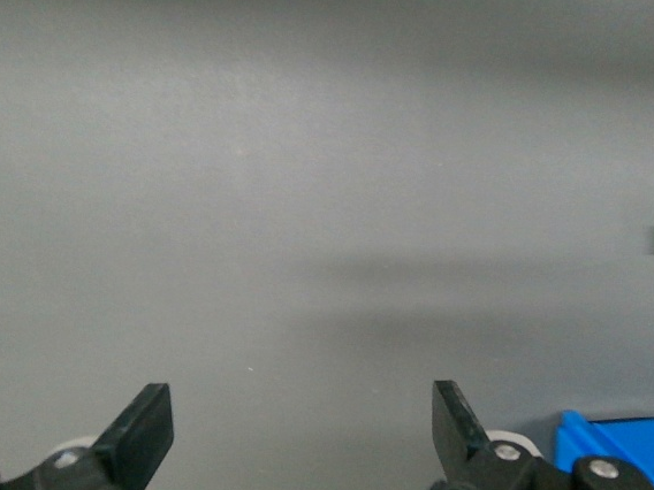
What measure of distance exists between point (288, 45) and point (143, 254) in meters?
0.296

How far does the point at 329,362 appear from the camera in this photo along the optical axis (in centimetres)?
55.5

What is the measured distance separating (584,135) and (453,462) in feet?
1.676

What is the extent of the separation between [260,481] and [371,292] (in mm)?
288

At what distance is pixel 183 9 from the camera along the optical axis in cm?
49.2

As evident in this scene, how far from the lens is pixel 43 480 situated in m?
0.100

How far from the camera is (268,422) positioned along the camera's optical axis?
0.565 meters

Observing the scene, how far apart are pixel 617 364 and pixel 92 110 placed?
708 millimetres

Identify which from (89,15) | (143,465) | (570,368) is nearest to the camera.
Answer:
(143,465)

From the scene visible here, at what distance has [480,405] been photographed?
56.5cm

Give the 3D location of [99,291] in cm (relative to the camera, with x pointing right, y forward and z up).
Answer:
(-27.5, 53.9, -5.6)

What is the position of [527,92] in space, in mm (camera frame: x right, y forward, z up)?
(232, 508, 176)

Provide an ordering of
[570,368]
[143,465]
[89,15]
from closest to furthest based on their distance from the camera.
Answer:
1. [143,465]
2. [89,15]
3. [570,368]

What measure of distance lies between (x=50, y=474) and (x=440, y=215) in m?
0.479

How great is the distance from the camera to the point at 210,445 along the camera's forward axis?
569 millimetres

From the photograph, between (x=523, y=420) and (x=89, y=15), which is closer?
(x=89, y=15)

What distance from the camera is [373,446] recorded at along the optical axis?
1.875 ft

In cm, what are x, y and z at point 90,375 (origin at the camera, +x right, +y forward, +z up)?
(-29.4, 55.4, -16.2)

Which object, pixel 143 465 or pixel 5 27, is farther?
pixel 5 27

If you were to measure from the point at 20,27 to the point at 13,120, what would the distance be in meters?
0.102

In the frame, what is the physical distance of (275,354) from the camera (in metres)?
0.553

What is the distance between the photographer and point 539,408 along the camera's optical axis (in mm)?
566

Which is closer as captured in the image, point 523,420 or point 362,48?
point 362,48
